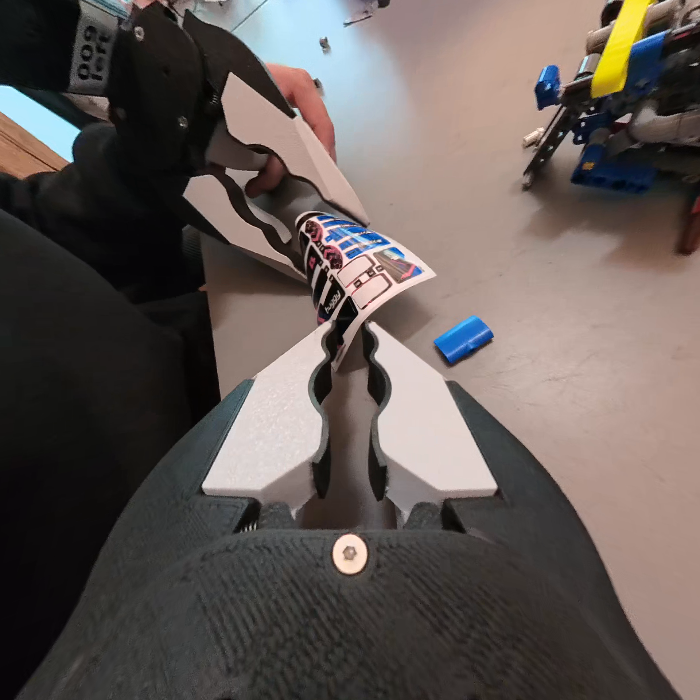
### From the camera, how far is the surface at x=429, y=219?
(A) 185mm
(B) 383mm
(A) 185mm

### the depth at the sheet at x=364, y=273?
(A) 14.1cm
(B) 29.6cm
(A) 14.1cm

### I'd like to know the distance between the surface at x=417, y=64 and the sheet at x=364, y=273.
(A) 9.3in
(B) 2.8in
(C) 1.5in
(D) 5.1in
(A) 9.3in

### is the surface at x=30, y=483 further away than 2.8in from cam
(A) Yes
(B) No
(A) Yes

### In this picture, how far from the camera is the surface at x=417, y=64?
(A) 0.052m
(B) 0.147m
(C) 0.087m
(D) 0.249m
(D) 0.249m

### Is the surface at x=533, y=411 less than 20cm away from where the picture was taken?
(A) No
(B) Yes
(B) Yes

